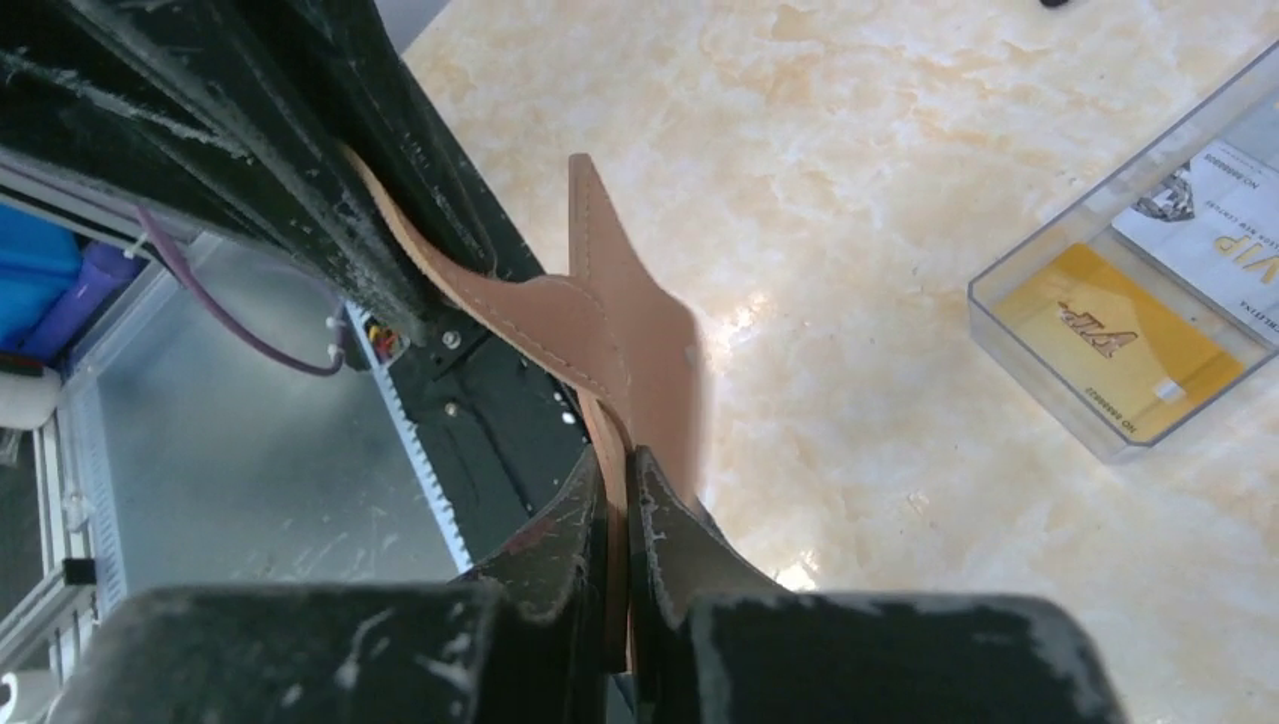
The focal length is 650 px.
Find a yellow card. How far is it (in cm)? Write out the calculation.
Pixel: (1144, 365)
Endpoints: (1075, 389), (1155, 298)
Apparent size = √((1155 - 1075)² + (389 - 298)²) = 121 px
Physical size ≈ 5.3 cm
Distance from the camera = focal length · physical size / apparent size = 650 · 5.3 / 121 = 28.5 cm
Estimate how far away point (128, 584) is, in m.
0.606
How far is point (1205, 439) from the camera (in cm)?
28.7
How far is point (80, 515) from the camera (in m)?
0.674
